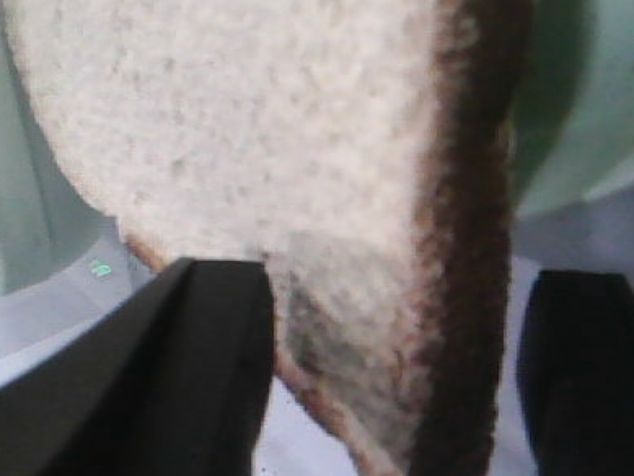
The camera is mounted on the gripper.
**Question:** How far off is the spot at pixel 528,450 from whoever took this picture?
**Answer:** 163 millimetres

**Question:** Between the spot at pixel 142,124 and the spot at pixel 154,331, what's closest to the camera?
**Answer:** the spot at pixel 154,331

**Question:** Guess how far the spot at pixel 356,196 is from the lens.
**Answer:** 106 millimetres

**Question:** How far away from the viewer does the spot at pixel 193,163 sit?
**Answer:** 143 millimetres

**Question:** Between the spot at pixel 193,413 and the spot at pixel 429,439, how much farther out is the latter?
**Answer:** 21 millimetres

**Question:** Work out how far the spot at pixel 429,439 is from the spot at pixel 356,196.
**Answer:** 34 millimetres

